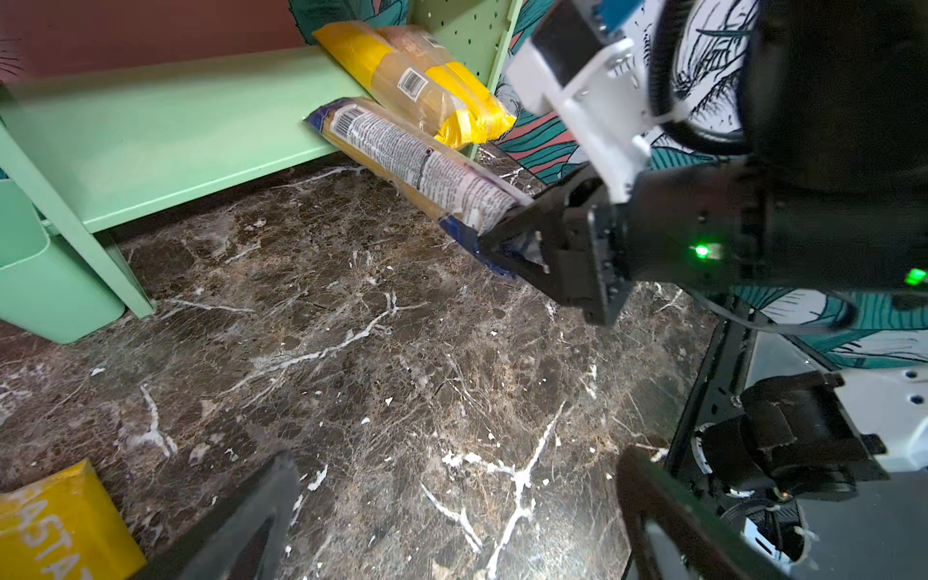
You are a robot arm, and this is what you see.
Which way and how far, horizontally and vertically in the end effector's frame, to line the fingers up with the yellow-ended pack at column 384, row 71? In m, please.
Move the gripper 0.08 m left and 0.12 m up.

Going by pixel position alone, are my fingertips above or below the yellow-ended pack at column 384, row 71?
The fingertips appear below the yellow-ended pack at column 384, row 71 in the picture.

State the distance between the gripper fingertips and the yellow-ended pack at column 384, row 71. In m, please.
0.41 m, roughly.

